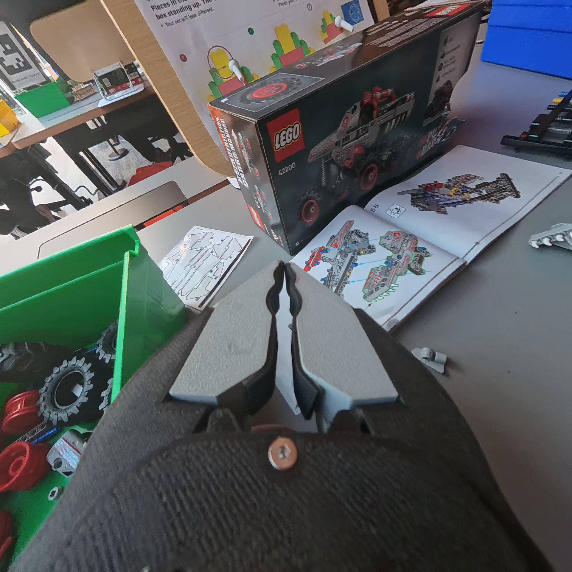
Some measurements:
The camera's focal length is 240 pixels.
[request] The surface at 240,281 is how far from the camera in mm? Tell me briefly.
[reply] 273mm, roughly.
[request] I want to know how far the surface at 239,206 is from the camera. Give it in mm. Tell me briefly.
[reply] Somewhere near 363mm.
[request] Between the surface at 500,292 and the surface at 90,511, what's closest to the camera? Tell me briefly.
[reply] The surface at 90,511, by the look of it.
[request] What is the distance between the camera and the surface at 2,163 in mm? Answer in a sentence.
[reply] It's roughly 1171mm from the lens.
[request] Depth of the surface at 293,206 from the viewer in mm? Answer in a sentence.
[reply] I'd say 234mm.
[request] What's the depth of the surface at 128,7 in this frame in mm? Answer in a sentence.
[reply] It's about 225mm away.
